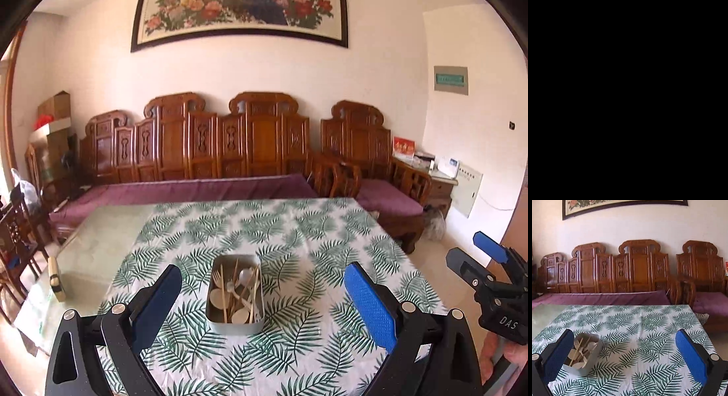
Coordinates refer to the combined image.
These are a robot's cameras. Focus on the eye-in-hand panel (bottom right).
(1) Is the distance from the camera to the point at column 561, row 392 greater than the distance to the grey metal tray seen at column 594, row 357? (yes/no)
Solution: No.
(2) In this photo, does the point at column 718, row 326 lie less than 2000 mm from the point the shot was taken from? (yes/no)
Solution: Yes.
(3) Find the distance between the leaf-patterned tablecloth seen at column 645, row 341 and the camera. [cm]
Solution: Around 56.7 cm.
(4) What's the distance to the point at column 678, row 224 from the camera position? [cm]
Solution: Around 131.7 cm.
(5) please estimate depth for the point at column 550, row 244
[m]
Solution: Around 1.630 m.
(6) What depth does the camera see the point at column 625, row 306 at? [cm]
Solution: Around 92.7 cm.
